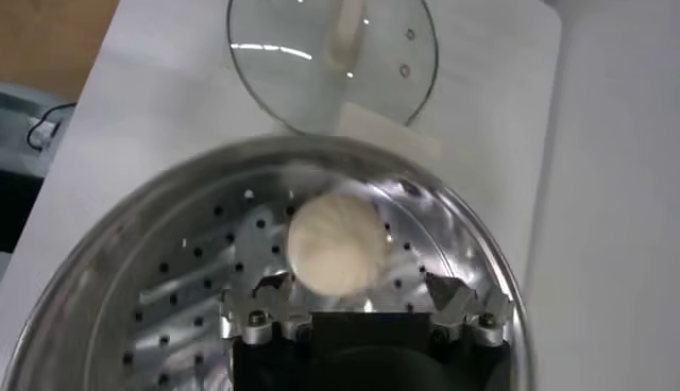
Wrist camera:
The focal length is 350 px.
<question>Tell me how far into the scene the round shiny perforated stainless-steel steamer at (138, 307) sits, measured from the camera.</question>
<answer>242 millimetres</answer>
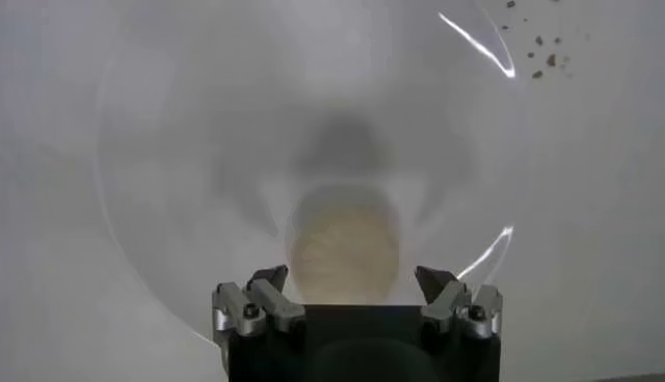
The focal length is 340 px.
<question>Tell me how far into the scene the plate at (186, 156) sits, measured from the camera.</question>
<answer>250 millimetres</answer>
